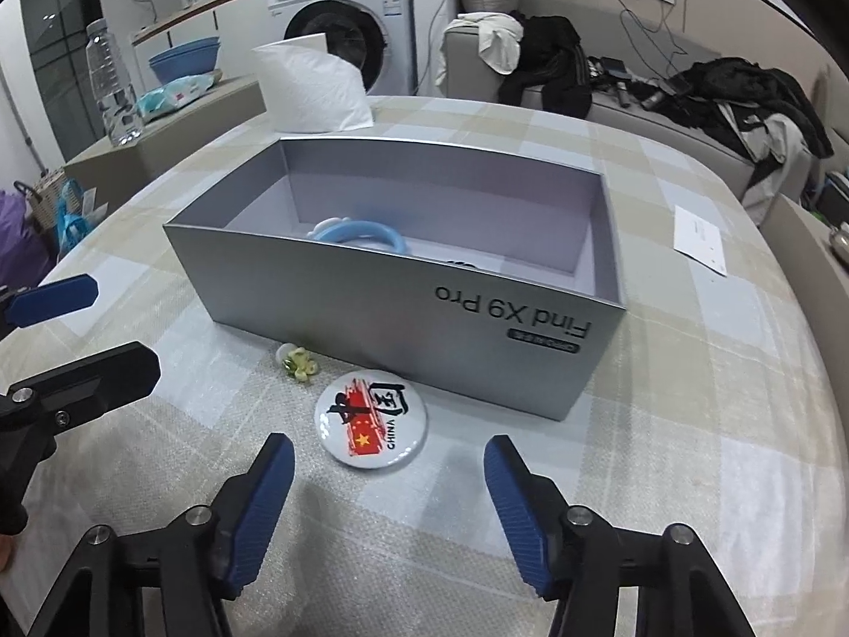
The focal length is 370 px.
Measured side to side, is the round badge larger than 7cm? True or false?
false
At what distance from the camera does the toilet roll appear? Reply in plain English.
Close to 34.6cm.
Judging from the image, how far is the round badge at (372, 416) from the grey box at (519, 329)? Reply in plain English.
Roughly 6.3cm.
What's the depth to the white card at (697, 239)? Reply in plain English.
About 21.3cm.
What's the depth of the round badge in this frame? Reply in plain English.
About 13.7cm from the camera.
